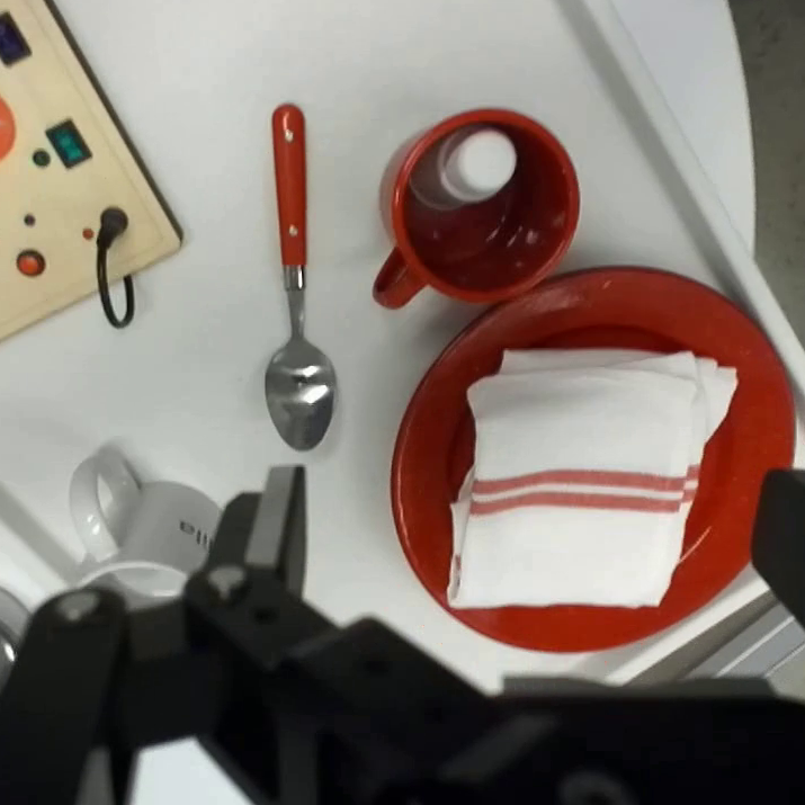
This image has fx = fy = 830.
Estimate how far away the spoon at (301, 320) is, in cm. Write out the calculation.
Actual span ~ 19.1 cm
Opposite edges: (301, 110), (301, 452)
Apparent span = 452 - 110 = 342 px
Depth = focal length * actual span / apparent span = 830 * 19.1 / 342 = 46.4 cm
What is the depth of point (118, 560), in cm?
43.9
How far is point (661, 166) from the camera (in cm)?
46.9
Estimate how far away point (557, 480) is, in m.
0.484
